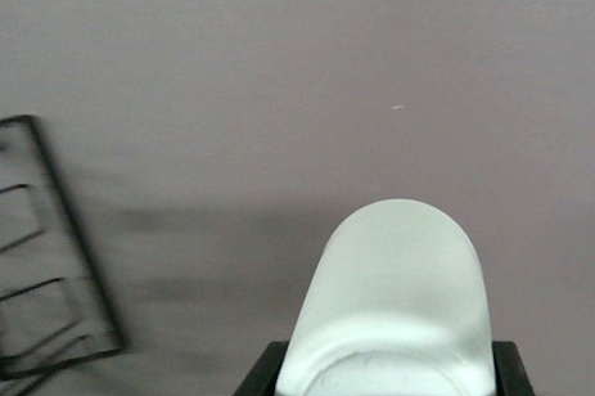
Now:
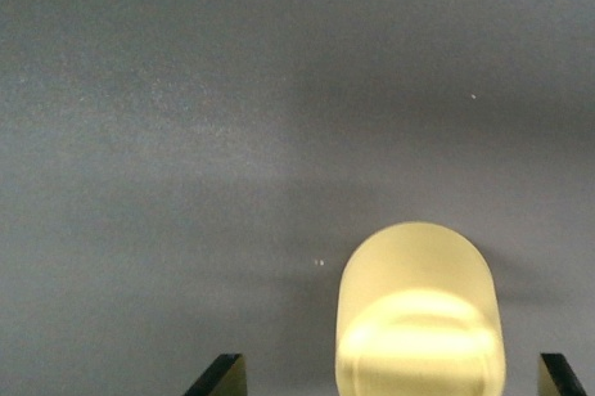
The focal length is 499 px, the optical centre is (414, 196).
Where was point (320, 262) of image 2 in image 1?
out of view
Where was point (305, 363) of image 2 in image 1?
out of view
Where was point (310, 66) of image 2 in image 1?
out of view
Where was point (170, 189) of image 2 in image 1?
out of view
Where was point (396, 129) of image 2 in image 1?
out of view
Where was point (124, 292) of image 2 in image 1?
out of view
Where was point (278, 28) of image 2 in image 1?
out of view
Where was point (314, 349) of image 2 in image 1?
out of view
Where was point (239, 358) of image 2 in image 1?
on the gripper
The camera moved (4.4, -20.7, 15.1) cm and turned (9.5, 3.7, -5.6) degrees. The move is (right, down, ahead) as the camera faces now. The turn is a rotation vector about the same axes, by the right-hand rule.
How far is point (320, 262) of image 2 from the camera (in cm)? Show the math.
In image 1: out of view, so can't triangulate
Estimated depth ≈ 23.9 cm
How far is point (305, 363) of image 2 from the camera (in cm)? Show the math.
In image 1: out of view, so can't triangulate
Estimated depth ≈ 24.4 cm
